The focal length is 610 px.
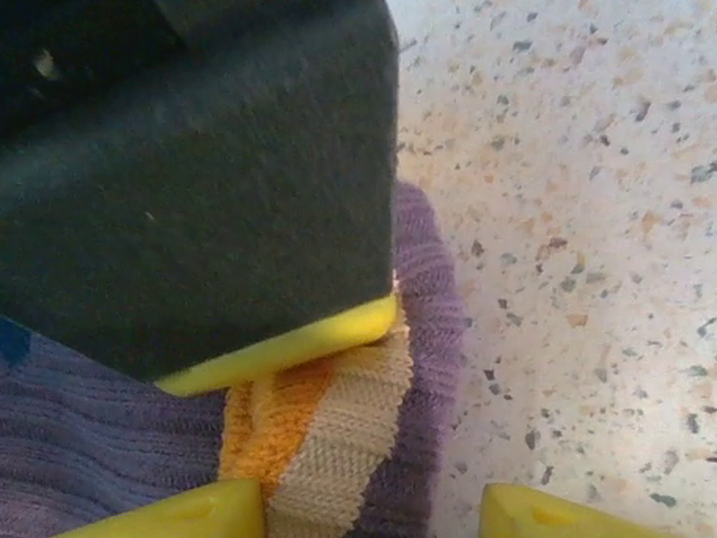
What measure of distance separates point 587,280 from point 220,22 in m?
0.080

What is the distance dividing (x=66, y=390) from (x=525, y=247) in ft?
0.380

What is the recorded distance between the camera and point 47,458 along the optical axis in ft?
0.477

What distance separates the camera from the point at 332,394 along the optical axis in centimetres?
9.3

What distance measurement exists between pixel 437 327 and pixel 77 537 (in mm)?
61

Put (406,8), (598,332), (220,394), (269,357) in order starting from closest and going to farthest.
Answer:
(269,357) < (598,332) < (220,394) < (406,8)

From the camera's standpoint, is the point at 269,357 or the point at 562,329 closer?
the point at 269,357

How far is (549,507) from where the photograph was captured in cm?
7.8

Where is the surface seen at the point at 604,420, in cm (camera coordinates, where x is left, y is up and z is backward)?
(-4.1, -2.5, -10.0)

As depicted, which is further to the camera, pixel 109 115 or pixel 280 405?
pixel 280 405

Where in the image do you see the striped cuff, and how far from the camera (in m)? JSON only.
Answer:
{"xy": [330, 482], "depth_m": 0.089}

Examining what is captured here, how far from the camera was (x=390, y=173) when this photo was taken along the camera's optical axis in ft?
0.212

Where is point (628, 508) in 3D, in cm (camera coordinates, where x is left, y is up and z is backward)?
(-4.2, -3.8, -9.4)

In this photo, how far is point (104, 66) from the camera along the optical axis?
0.175 ft

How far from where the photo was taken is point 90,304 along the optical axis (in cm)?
6.7

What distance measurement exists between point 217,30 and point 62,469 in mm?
126

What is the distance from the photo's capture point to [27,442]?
0.148m

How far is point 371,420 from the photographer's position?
0.301 ft
